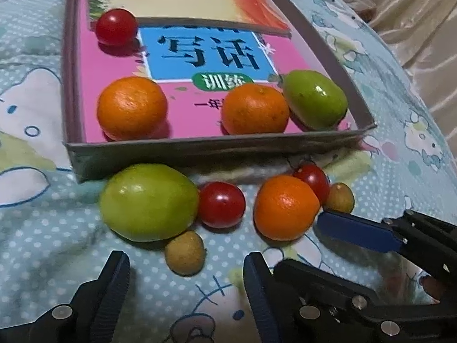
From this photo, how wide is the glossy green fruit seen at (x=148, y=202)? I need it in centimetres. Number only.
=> 5
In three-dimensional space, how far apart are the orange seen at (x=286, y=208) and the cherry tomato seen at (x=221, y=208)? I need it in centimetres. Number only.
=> 4
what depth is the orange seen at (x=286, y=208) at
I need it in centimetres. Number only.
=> 15
